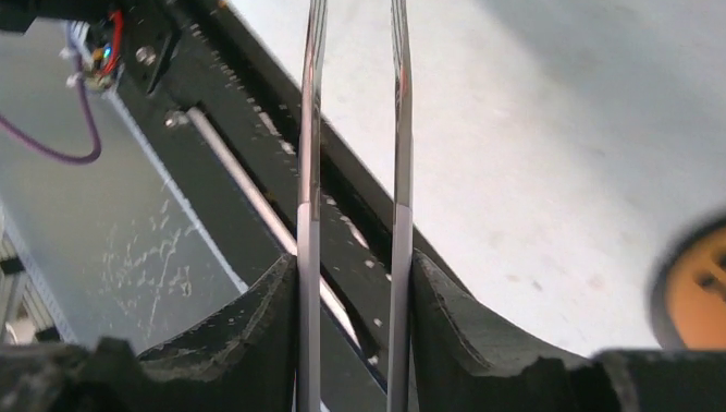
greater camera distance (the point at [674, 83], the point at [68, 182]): the point at [68, 182]
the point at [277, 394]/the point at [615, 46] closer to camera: the point at [277, 394]
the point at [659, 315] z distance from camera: 21 cm
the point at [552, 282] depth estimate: 23 cm
